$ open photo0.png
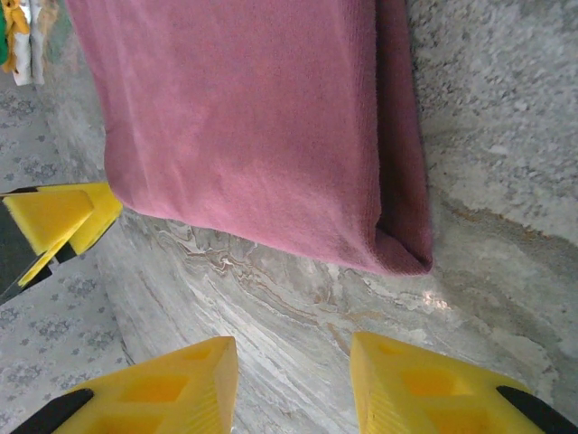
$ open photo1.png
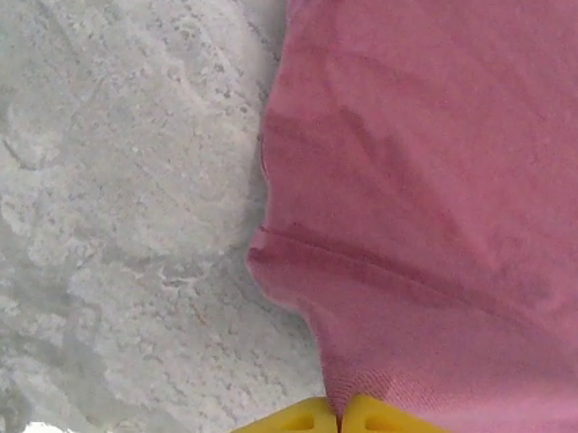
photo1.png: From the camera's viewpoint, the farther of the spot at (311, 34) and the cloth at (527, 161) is the cloth at (527, 161).
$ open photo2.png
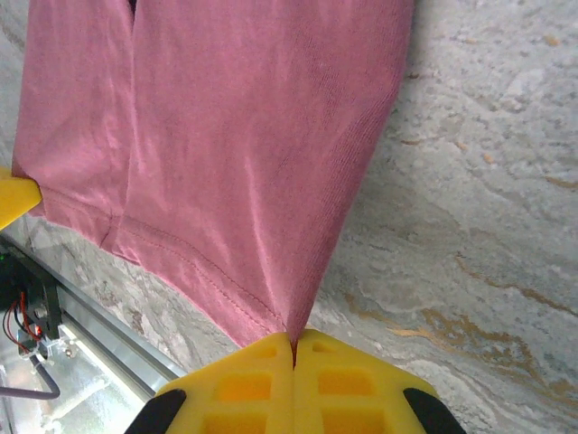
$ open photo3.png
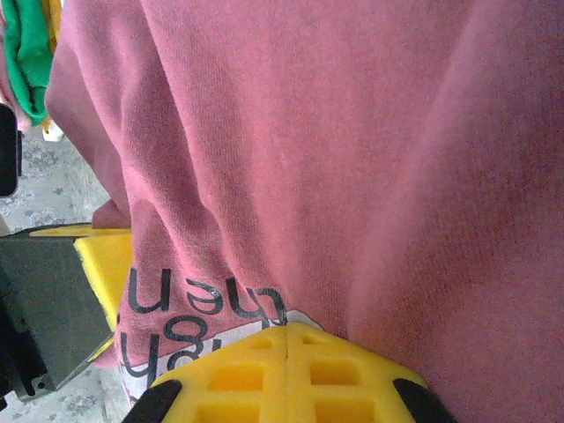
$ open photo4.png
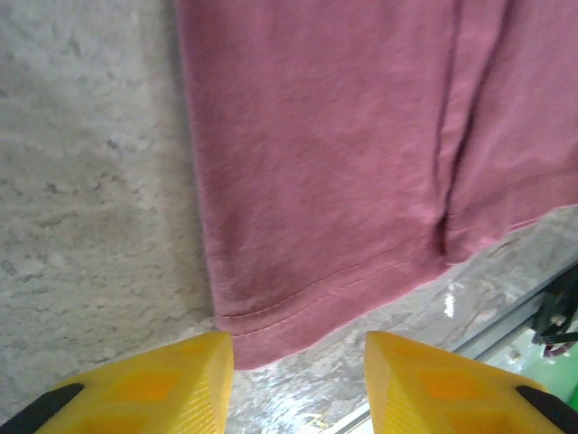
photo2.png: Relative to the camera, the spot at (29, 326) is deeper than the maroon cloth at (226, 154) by 24cm.
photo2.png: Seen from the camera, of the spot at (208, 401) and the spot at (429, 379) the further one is the spot at (429, 379).
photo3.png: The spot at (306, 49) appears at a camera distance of 8cm.
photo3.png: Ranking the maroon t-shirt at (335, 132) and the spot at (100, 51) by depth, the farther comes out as the spot at (100, 51).
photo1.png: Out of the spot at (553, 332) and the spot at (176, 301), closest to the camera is the spot at (176, 301).
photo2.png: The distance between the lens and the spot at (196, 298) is 15cm.
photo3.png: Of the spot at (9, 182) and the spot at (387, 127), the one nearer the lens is the spot at (387, 127).
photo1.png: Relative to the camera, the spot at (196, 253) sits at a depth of 20cm.
